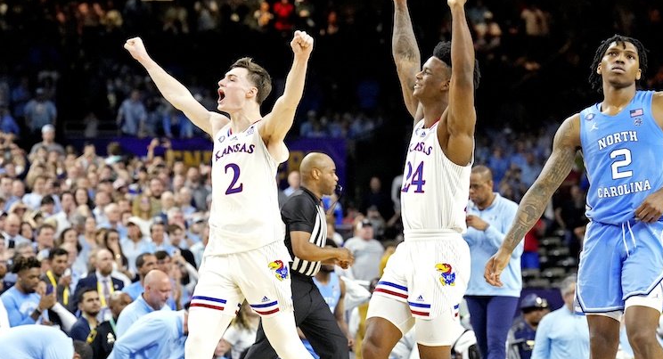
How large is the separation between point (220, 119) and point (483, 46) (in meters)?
18.8

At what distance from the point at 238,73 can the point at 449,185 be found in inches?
64.2

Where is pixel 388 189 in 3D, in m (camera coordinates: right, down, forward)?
(1.13, 0.20, 22.52)

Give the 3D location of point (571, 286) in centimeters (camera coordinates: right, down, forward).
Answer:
(243, 108, 1134)

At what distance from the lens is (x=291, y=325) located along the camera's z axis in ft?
23.0

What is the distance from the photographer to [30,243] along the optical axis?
13.7 meters

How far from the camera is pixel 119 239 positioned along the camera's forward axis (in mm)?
14657

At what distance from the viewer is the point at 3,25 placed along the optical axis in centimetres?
2628

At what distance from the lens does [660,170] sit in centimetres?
663

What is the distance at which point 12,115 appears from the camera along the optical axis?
912 inches

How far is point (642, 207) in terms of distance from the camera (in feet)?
21.1

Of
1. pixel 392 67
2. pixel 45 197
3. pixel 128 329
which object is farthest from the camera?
pixel 392 67

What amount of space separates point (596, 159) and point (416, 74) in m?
1.26

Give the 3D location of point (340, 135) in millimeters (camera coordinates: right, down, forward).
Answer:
(185, -865, 22240)

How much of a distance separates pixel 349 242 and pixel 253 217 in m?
9.13

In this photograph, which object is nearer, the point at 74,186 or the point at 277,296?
the point at 277,296

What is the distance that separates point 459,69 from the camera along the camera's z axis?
6325mm

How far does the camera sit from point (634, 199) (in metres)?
6.61

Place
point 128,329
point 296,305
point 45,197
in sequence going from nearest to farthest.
point 296,305
point 128,329
point 45,197

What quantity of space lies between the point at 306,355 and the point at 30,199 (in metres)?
10.5

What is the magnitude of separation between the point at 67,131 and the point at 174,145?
3424 mm

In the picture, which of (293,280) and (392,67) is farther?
(392,67)

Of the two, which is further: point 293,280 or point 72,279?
point 72,279
